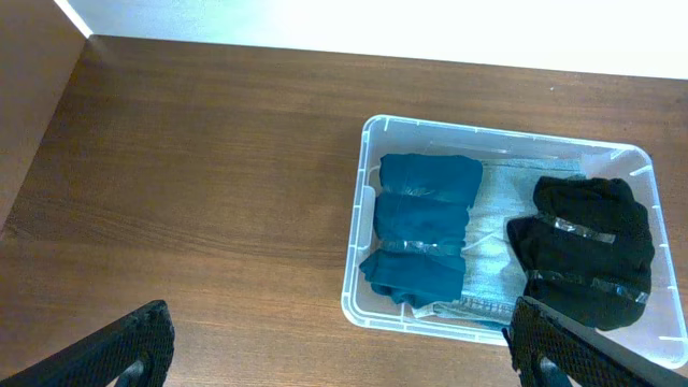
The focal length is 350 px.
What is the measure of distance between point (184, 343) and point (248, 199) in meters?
0.236

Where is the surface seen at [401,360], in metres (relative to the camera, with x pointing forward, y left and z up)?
(0.498, -0.079, -0.239)

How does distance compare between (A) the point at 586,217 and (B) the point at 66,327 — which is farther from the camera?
(B) the point at 66,327

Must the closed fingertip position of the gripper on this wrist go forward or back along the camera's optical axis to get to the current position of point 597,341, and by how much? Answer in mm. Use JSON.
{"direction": "back", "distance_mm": 27}

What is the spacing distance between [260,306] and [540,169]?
0.457 metres

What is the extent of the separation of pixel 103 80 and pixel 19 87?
127 mm

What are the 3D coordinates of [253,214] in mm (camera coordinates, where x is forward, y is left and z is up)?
(576, 154, -33)

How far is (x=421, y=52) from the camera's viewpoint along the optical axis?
26.83 inches

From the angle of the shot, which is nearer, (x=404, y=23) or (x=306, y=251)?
(x=306, y=251)

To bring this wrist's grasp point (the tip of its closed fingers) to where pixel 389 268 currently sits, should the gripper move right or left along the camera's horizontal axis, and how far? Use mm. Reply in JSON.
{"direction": "right", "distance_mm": 56}

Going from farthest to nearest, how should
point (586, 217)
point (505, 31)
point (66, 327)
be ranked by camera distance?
point (505, 31) > point (66, 327) > point (586, 217)

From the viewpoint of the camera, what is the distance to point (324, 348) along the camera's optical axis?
504mm

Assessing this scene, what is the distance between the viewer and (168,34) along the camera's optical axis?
0.699 m

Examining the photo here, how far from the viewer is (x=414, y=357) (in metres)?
0.500

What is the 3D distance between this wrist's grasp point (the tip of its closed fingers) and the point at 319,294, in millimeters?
453

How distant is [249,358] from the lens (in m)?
0.499

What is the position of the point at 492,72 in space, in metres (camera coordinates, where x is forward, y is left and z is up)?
(0.682, -0.288, 0.239)

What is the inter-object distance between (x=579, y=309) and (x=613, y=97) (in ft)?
1.542

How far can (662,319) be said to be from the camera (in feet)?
1.340

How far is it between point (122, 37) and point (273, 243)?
55.4 cm

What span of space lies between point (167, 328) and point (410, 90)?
641mm

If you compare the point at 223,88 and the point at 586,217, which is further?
the point at 223,88

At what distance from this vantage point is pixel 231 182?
1.958 feet

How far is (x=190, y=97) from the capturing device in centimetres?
66.0

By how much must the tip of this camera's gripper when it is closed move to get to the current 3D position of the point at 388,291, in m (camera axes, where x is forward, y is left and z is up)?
(0.359, -0.056, -0.093)

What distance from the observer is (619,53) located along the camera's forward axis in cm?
63.7

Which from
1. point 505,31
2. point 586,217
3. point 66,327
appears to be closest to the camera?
point 586,217
